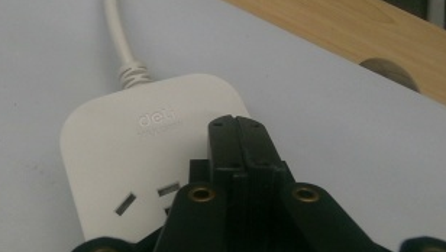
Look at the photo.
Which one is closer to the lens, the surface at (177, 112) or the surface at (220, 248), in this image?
the surface at (220, 248)
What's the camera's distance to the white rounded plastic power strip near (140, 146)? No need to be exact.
11cm
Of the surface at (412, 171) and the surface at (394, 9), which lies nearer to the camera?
the surface at (412, 171)
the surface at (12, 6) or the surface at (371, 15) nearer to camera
the surface at (12, 6)
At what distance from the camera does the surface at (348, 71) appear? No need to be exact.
20cm
